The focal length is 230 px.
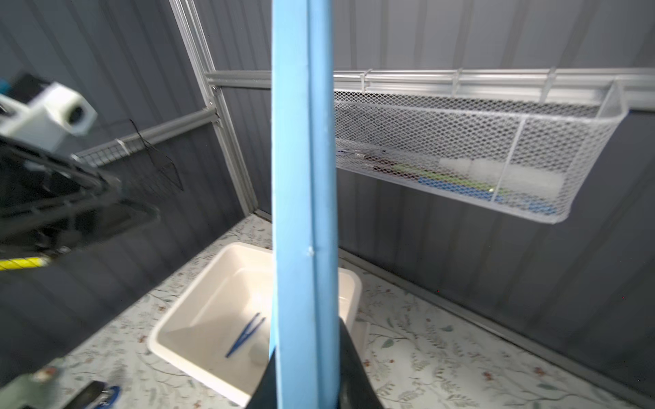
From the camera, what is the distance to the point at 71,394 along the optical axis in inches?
19.45

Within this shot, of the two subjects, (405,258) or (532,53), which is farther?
(405,258)

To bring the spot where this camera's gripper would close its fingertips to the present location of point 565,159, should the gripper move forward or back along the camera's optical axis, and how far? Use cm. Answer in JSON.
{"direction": "forward", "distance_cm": 12.5}

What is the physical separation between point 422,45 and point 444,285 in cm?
48.4

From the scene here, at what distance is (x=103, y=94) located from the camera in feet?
1.741

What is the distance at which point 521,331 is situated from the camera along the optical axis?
48.9cm

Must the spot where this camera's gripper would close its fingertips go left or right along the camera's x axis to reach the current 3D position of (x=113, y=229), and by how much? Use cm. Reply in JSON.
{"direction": "left", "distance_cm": 21.8}

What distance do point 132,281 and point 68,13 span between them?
2.061 feet

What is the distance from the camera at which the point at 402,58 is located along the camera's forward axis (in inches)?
14.43

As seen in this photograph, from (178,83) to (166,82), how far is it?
31mm

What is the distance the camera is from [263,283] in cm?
56.8

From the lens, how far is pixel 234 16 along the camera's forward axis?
53.5 cm

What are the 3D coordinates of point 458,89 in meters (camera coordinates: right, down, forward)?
(0.199, -0.143, 0.318)

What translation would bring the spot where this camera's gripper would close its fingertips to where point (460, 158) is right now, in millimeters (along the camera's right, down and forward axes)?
(187, -100, 200)

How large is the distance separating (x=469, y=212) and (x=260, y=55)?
55.7cm

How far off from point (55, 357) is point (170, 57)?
78.6cm

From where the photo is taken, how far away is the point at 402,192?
49.8 centimetres

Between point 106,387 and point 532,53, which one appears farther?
point 106,387

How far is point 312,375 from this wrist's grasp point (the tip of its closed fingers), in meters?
0.047

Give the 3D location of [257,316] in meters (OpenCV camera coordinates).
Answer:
(-0.145, 0.275, 0.575)

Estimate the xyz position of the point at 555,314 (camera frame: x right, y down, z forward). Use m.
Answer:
(0.444, 0.200, 0.424)

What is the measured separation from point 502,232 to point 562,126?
0.259 m

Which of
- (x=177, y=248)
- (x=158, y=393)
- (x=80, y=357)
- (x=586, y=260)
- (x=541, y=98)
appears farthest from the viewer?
(x=177, y=248)

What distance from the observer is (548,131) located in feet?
0.707

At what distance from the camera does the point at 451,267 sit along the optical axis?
1.690 ft

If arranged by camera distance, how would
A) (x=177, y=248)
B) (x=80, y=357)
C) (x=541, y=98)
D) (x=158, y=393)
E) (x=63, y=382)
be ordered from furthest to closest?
(x=177, y=248)
(x=80, y=357)
(x=63, y=382)
(x=158, y=393)
(x=541, y=98)

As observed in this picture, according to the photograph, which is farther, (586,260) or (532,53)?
(586,260)
